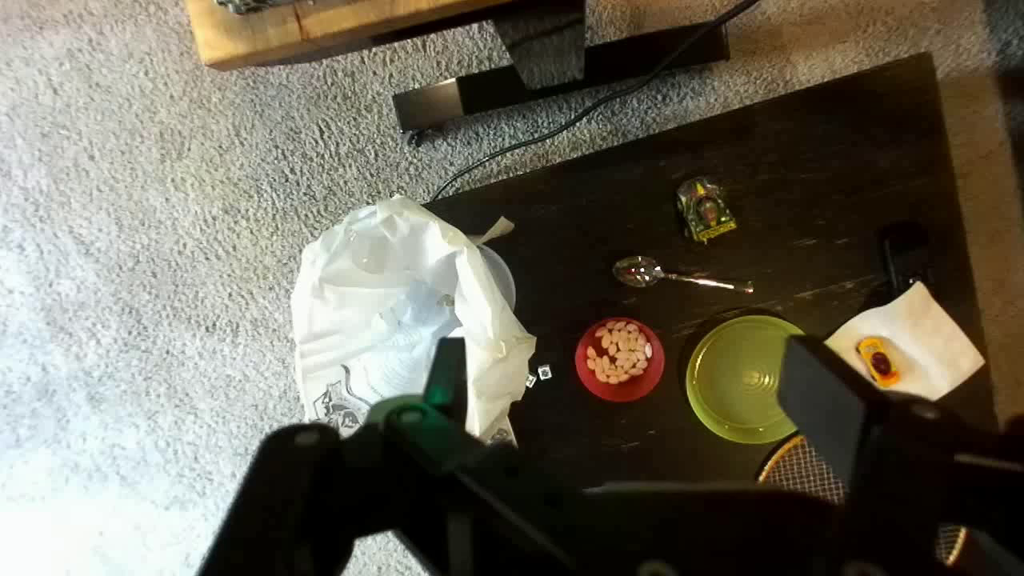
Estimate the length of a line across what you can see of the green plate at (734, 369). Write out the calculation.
Actual size ≈ 18.0 cm
Edges: (738, 441), (747, 316)
Size in the image = √((747 − 738)² + (441 − 316)²) = 125 px
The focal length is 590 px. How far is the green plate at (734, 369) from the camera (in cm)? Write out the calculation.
Depth = focal length × actual size / size in the image = 590 × 18.0 / 125 = 85.0 cm
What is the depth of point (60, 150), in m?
1.35
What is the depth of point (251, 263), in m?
1.34
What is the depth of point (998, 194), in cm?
111.4
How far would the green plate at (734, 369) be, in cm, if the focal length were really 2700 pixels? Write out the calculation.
Depth = focal length × actual size / size in the image = 2700 × 18.0 / 125 = 388.8 cm
